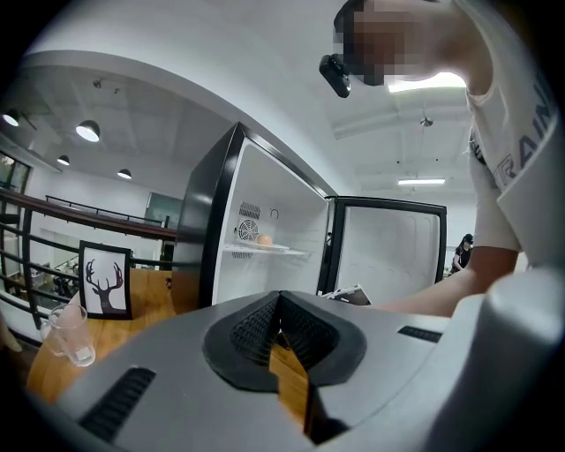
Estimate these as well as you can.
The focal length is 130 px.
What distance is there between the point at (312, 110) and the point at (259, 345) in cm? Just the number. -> 284.0
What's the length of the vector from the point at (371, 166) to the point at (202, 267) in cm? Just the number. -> 428.9
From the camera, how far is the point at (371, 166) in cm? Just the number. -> 308.1
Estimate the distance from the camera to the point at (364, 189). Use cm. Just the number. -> 413.1
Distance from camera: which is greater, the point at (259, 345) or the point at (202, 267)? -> point at (202, 267)
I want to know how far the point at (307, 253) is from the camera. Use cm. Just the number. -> 48.7
